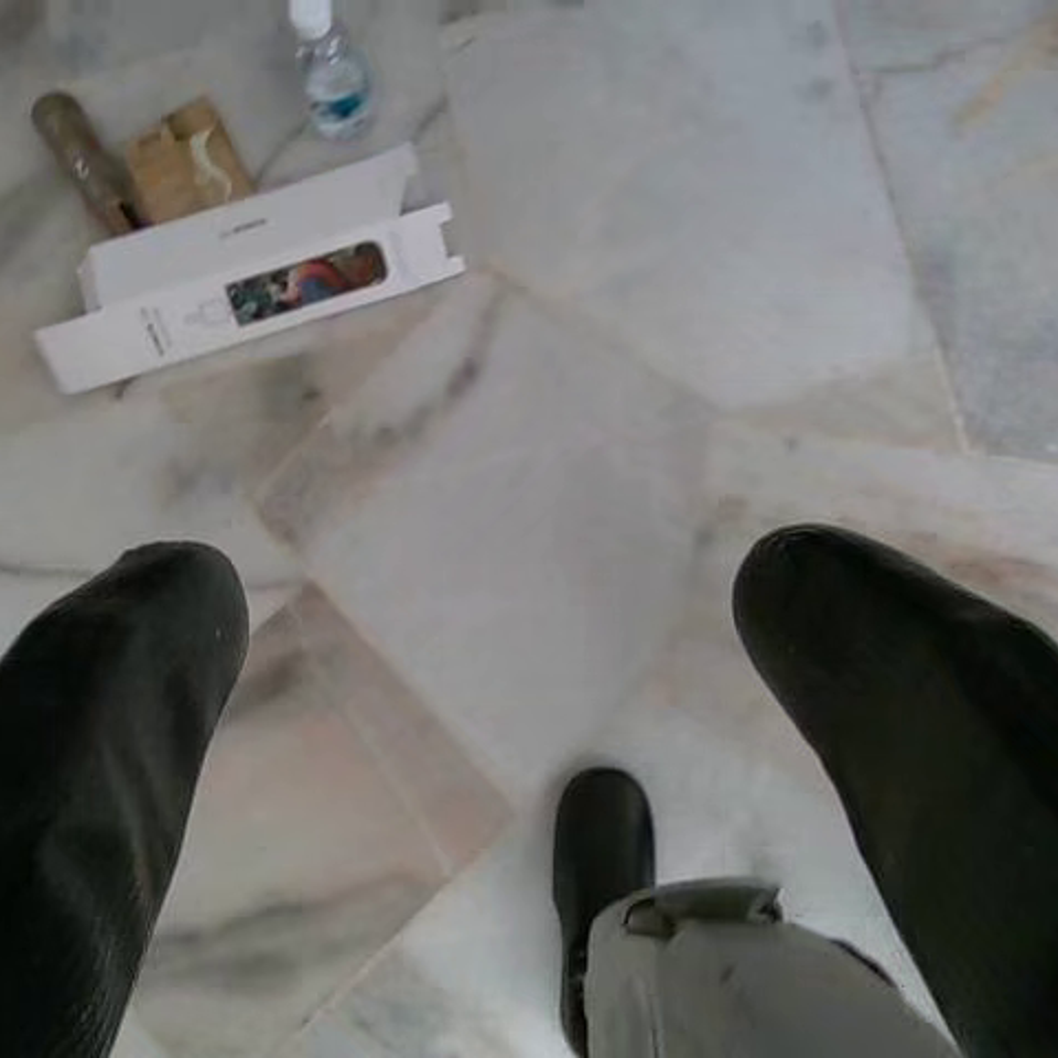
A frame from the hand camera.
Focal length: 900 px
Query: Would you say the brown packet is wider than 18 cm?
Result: no
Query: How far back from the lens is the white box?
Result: Approximately 70.9 cm.
